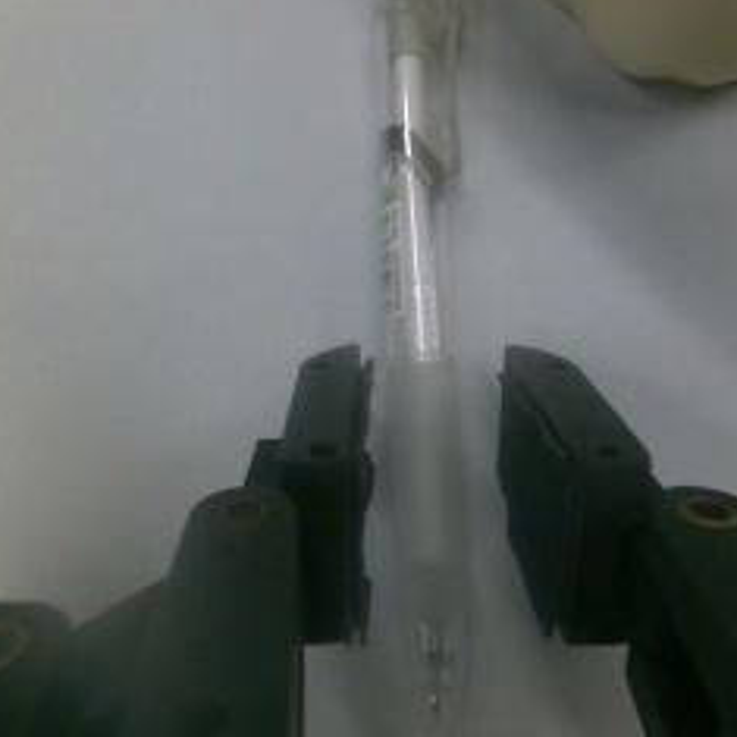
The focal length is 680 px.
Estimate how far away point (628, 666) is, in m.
0.070
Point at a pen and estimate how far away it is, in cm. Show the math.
Pixel: (421, 481)
Opposite edges: (386, 357), (452, 356)
Span in pixels = √((452 − 386)² + (357 − 356)²) = 66 px
Physical span ≈ 1.1 cm
Depth = focal length × physical span ÷ span in pixels = 680 × 1.1 ÷ 66 = 11.3 cm
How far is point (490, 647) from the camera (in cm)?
10.6
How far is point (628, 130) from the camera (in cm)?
12.7
